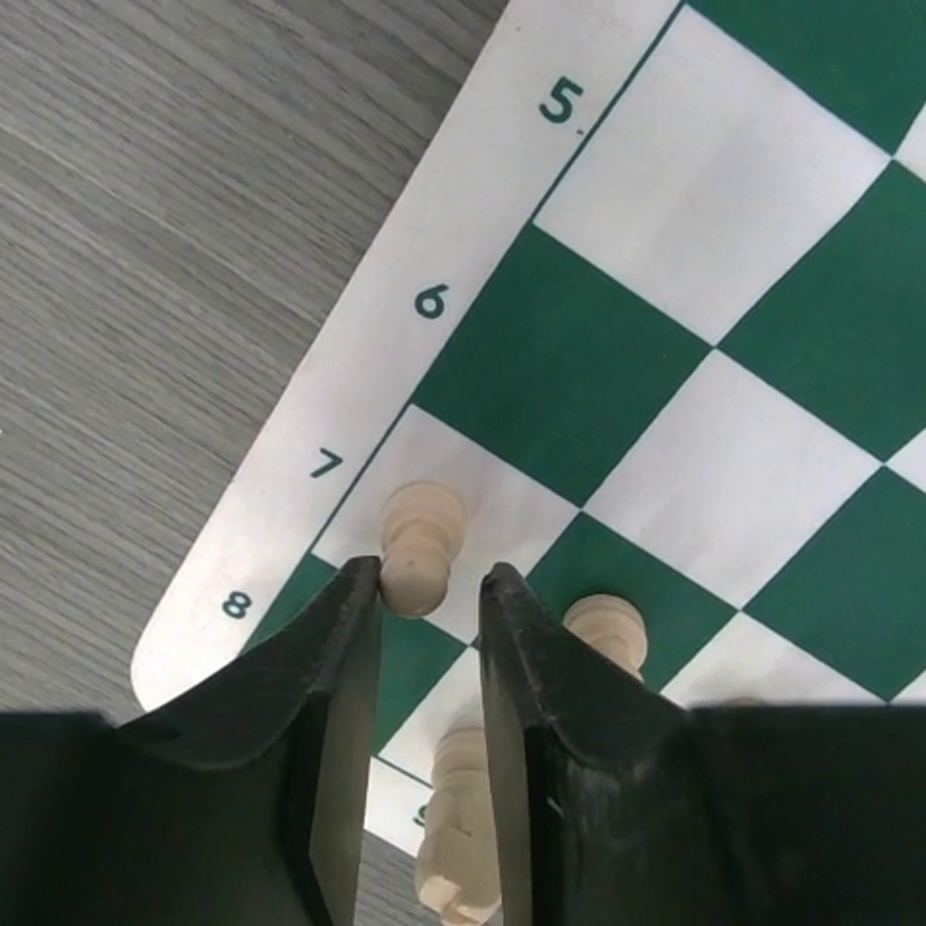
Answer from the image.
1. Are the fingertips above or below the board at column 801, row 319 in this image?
below
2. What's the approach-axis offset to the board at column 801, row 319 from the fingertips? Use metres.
0.023 m
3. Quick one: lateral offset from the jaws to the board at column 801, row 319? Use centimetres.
right: 6.1 cm
